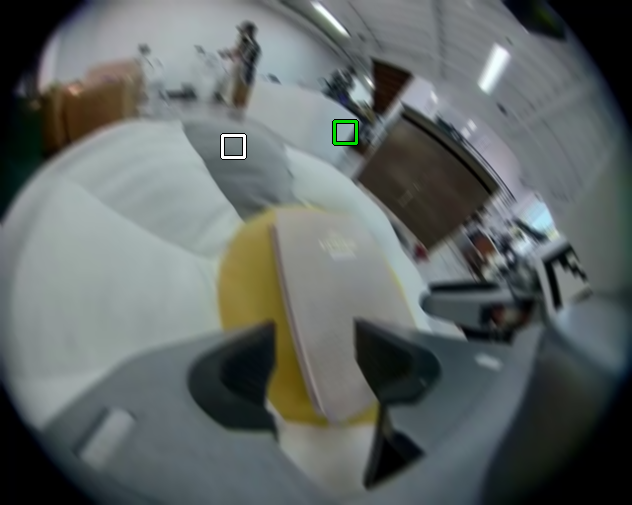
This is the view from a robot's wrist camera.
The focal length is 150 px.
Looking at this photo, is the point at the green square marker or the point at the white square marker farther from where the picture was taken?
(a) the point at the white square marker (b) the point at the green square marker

b

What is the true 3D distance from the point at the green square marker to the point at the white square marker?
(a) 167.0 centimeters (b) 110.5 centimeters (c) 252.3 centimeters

a

